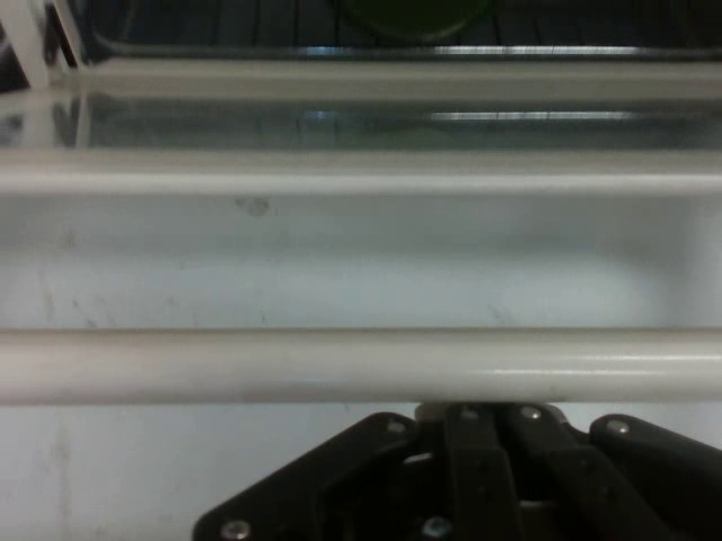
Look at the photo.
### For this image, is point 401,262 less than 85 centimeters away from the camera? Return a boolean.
true

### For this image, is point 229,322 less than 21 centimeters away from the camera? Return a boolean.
false

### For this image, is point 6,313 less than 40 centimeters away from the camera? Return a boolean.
true

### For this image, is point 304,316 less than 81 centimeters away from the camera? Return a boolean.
true

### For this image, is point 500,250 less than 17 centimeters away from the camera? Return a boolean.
false

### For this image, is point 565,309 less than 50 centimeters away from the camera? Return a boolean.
true

